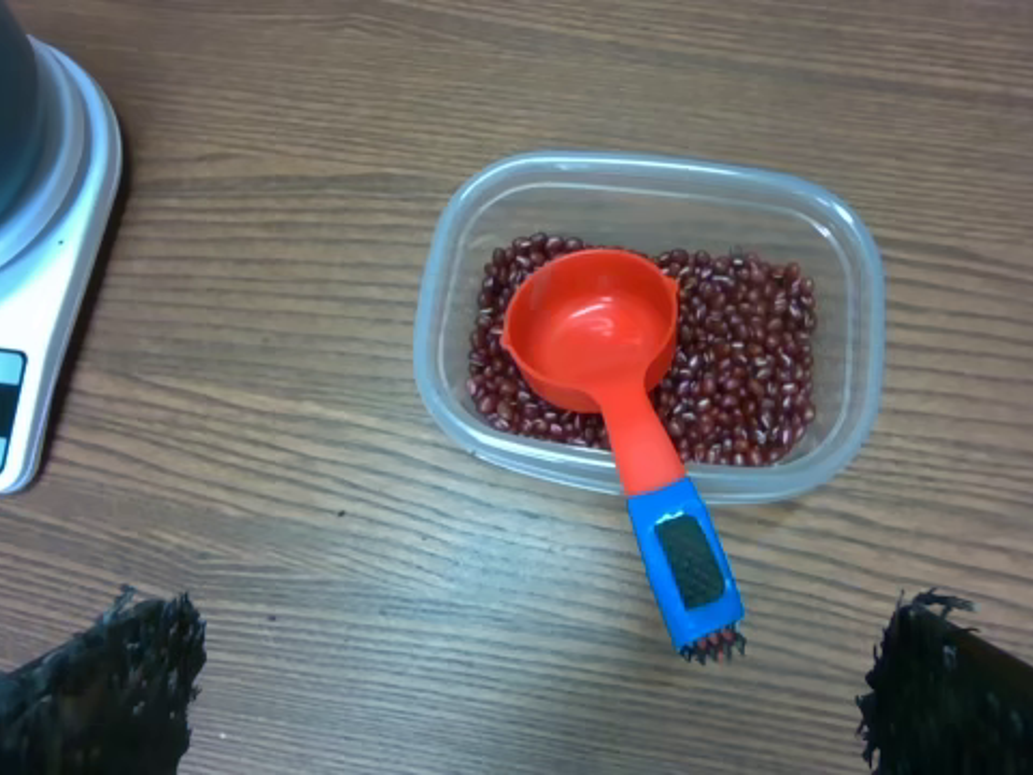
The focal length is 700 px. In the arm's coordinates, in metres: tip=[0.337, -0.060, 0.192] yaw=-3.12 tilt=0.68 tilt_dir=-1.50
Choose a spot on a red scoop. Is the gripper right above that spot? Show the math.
Red scoop: pixel (590, 311)
Going straight down, the gripper lands at: (566, 588)
Error right in the picture ≈ 0.011 m
Error up in the picture ≈ 0.110 m
Picture right, in the arm's axes = (cos(yaw), sin(yaw)) = (cos(-3.12), sin(-3.12)) = (-1.000, -0.022)
Picture up, in the arm's axes = (-sin(yaw), cos(yaw)) = (0.022, -1.000)
Move = error right × picture right + error up × picture up = 0.011 × (-1.000, -0.022) + 0.110 × (0.022, -1.000) = (-0.009, -0.110) m
Target = tip + move = (0.337, -0.060) + (-0.009, -0.110) = (0.328, -0.170) m
Length of the move = √((-0.009)² + (-0.110)²) = 0.110 m
Lined up (within 0.02 m)? 0.110 ≥ 0.02, so no
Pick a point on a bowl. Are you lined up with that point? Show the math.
Bowl: pixel (644, 203)
Going straight down, the gripper lands at: (566, 588)
Error right in the picture ≈ 0.032 m
Error up in the picture ≈ 0.144 m
Picture right, in the arm's axes = (cos(yaw), sin(yaw)) = (cos(-3.12), sin(-3.12)) = (-1.000, -0.022)
Picture up, in the arm's axes = (-sin(yaw), cos(yaw)) = (0.022, -1.000)
Move = error right × picture right + error up × picture up = 0.032 × (-1.000, -0.022) + 0.144 × (0.022, -1.000) = (-0.029, -0.145) m
Target = tip + move = (0.337, -0.060) + (-0.029, -0.145) = (0.308, -0.205) m
Length of the move = √((-0.029)² + (-0.145)²) = 0.148 m
Lined up (within 0.02 m)? 0.148 ≥ 0.02, so no
